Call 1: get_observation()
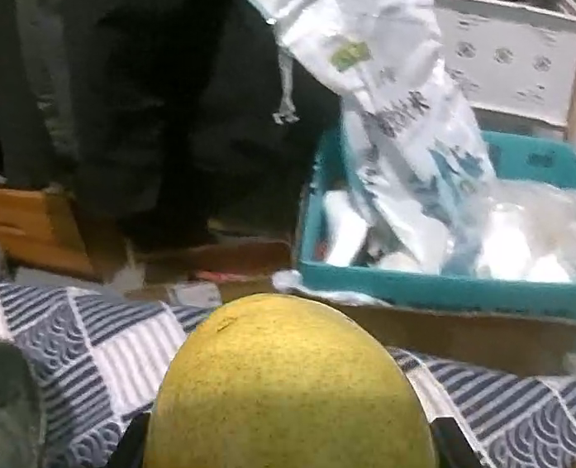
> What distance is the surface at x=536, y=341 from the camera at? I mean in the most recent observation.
20.1 in.
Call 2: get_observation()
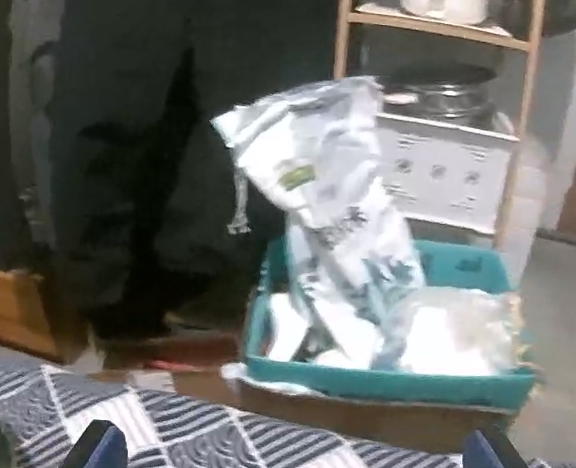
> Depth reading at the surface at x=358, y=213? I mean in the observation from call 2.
26.8 in from the camera.
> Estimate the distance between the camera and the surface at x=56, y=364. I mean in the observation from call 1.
15.4 in or so.
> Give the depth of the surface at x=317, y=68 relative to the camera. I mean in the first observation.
Estimated at 18.6 in.
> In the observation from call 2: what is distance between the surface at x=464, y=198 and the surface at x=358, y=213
About 7.8 in.
